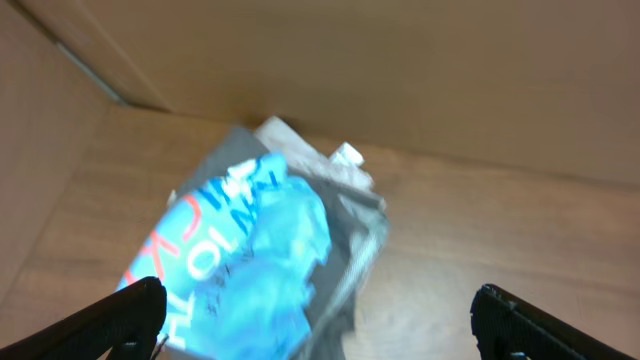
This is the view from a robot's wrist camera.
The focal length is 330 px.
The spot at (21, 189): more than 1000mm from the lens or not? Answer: No.
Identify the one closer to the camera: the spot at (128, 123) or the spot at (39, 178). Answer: The spot at (39, 178).
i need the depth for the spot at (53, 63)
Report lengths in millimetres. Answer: 445mm.
